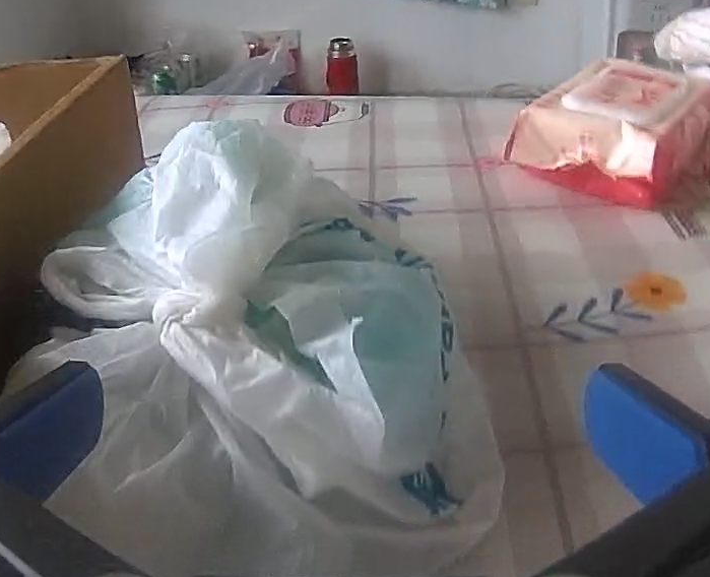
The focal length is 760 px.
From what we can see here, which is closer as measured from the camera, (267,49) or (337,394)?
(337,394)

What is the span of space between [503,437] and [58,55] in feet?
6.358

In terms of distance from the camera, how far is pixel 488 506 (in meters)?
0.291

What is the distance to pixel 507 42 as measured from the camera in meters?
1.892

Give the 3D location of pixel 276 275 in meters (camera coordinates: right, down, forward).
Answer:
(-0.030, -0.005, 0.289)

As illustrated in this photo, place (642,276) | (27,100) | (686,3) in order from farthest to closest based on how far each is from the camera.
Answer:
(686,3) > (27,100) > (642,276)

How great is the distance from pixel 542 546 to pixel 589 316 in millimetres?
154

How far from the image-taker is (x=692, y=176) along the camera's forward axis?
1.678 ft

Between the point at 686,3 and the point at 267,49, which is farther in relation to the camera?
the point at 267,49

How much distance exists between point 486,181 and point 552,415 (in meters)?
0.239

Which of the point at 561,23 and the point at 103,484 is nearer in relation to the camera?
the point at 103,484

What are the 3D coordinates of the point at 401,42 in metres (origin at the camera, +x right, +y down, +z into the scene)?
(0.124, -0.644, 1.925)

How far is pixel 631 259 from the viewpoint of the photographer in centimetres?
43.5

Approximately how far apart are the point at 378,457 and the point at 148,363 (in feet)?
0.279

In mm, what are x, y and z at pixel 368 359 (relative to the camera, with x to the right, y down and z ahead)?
(5, 24, 260)

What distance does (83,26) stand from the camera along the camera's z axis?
1.976 metres

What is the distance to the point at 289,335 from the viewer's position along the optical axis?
0.272 m

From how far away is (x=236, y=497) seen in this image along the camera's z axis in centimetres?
24.9

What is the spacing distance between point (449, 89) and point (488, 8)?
249 millimetres

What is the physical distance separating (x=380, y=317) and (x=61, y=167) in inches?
8.15

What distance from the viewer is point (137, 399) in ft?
0.828

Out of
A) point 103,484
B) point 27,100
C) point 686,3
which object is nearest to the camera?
point 103,484

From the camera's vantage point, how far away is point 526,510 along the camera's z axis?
291 mm
